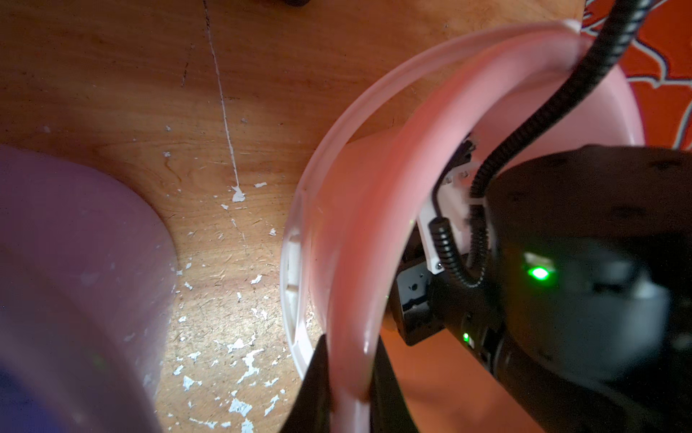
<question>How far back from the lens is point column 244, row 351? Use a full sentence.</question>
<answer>The range from the camera to point column 244, row 351 is 234 mm.</answer>
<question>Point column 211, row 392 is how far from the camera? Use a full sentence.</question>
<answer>Seen from the camera, point column 211, row 392 lies at a depth of 226 mm.</answer>
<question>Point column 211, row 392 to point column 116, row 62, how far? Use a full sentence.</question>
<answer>Measured in 3D, the distance from point column 211, row 392 to point column 116, row 62 is 262 mm.</answer>
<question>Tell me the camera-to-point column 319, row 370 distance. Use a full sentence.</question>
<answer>The distance from the camera to point column 319, row 370 is 67 mm.</answer>
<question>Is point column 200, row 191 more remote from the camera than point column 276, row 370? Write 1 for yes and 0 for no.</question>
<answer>0</answer>
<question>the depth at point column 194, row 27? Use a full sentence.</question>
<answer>From the lens, point column 194, row 27 is about 181 mm away.</answer>
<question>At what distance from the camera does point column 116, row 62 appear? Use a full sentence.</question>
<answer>The camera is separated from point column 116, row 62 by 165 mm.</answer>
